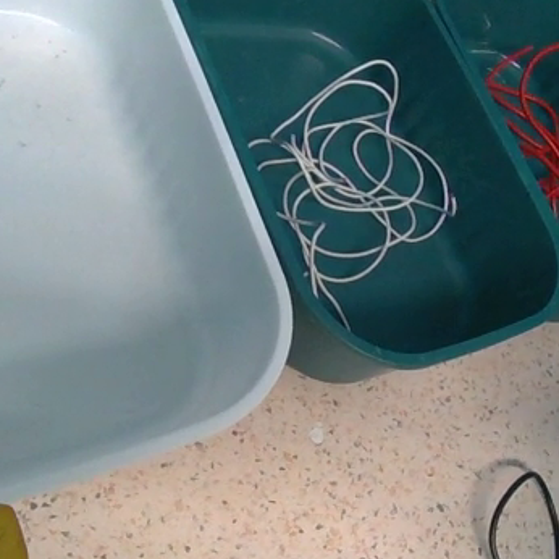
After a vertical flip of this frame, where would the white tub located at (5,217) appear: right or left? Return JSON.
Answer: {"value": "left"}
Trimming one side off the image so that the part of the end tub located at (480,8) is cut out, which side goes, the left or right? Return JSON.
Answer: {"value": "right"}
